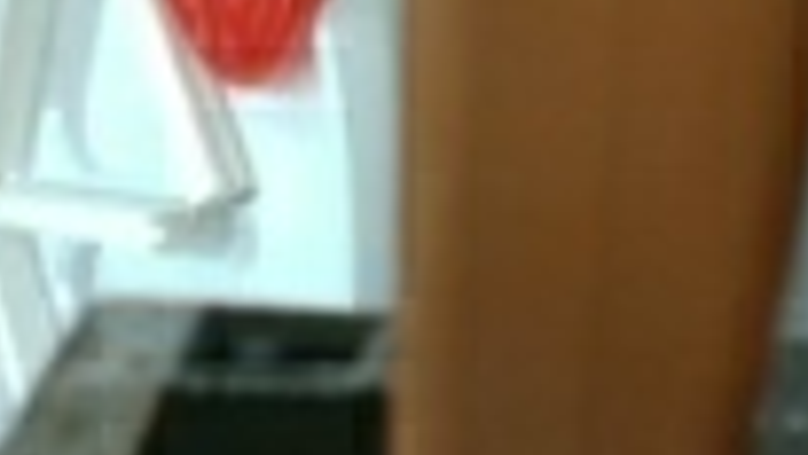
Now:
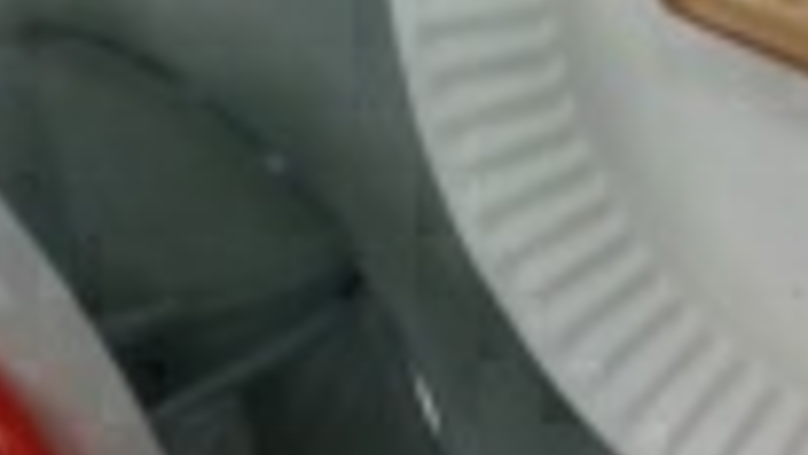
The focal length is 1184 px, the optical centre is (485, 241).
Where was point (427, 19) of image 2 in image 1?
out of view
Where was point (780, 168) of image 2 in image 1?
out of view
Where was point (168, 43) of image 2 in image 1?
out of view
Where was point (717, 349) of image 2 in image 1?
out of view
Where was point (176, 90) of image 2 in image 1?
out of view
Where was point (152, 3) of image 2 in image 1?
out of view
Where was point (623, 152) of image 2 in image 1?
out of view
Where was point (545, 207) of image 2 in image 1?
out of view
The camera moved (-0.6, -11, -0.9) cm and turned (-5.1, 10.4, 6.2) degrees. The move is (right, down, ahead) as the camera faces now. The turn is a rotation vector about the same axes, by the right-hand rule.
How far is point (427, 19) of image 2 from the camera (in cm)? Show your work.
Same point in image 1: out of view, so can't triangulate
Depth by eye: about 22.0 cm
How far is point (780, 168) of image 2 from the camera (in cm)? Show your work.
Same point in image 1: out of view, so can't triangulate
Depth by eye: about 20.4 cm
